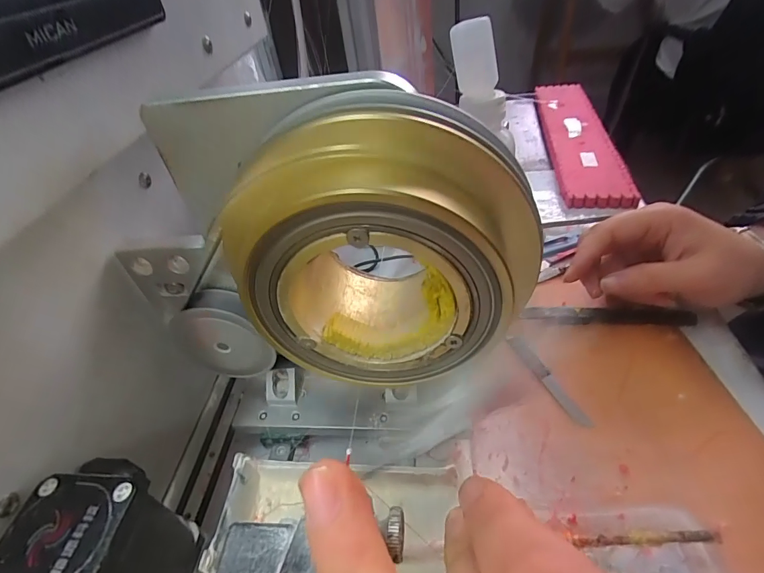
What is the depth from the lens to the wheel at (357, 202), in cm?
14.7
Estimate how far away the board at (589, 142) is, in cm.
53.9
